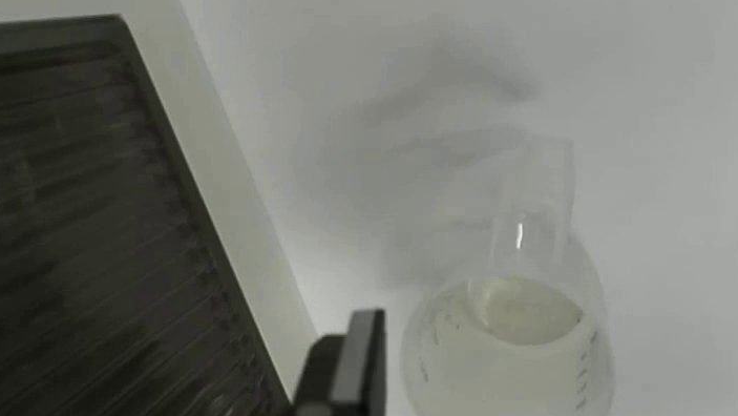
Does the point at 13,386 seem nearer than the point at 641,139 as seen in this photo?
Yes

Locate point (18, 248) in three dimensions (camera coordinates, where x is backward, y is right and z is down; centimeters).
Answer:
(-25.2, -10.8, 1.3)

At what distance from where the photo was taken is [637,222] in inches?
13.20

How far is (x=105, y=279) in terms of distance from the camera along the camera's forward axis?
0.278 metres

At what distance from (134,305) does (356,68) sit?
0.480 ft

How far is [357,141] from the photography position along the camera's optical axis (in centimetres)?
36.8

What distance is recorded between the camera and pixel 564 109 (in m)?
0.334

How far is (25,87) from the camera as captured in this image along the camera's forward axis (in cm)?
27.3

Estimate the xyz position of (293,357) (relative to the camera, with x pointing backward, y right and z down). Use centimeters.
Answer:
(-36.5, -3.5, 7.1)

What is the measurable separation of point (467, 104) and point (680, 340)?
14.7cm

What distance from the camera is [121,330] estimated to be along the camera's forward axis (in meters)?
0.278

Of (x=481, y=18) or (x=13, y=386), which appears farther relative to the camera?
(x=481, y=18)

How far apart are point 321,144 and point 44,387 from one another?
17.3 cm

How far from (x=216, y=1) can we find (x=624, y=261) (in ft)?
0.732

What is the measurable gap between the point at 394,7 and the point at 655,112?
0.124 meters

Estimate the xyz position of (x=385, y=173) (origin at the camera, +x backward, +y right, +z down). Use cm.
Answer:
(-36.7, 0.8, -1.6)

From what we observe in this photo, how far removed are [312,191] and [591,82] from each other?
142 mm

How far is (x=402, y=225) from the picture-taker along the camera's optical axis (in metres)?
0.371

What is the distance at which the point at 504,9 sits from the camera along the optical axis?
1.097 feet

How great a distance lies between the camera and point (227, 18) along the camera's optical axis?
0.374m
